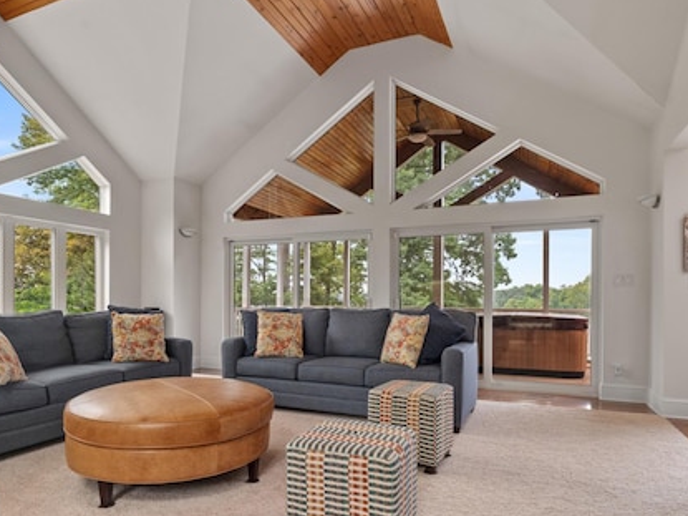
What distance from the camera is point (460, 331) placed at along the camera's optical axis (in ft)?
14.1

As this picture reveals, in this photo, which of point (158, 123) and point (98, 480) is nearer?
point (98, 480)

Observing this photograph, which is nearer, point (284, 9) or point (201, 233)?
point (284, 9)

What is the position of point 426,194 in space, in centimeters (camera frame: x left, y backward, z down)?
(-99, -616, -74)

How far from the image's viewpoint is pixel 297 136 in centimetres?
687

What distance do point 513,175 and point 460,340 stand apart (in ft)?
8.05

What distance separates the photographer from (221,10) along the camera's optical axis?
17.0 ft

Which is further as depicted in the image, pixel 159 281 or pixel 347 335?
pixel 159 281

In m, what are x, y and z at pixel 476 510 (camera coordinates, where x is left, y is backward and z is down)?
(-0.67, -2.49, 1.28)

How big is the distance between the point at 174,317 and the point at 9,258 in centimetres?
212

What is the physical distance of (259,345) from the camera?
4785 millimetres

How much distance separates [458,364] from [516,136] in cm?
306

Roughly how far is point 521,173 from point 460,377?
295 cm

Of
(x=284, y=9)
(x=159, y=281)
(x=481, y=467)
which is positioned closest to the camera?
(x=481, y=467)

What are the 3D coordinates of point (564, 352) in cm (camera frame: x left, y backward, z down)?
(-249, -571, 108)

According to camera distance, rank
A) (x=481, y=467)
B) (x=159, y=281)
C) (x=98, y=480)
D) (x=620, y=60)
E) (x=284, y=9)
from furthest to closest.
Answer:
(x=159, y=281) > (x=284, y=9) > (x=620, y=60) > (x=481, y=467) > (x=98, y=480)

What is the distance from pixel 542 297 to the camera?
5714 millimetres

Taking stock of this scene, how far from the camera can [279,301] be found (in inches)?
278

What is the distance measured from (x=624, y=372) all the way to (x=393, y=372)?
278cm

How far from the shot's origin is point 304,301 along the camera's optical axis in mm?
6926

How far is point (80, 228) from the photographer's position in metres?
6.25

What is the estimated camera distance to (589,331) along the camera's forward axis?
553cm

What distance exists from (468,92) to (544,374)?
11.1 feet
